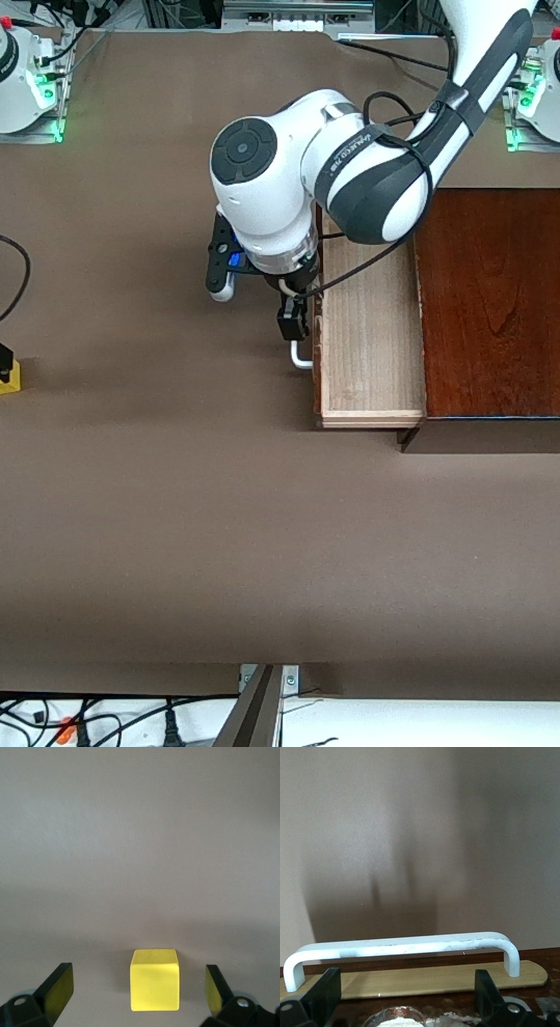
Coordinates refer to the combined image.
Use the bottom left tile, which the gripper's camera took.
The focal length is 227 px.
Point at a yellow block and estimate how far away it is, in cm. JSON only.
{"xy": [153, 987], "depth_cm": 22.6}
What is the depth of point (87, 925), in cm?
27.6
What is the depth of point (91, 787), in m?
0.267
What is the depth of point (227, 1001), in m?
0.111
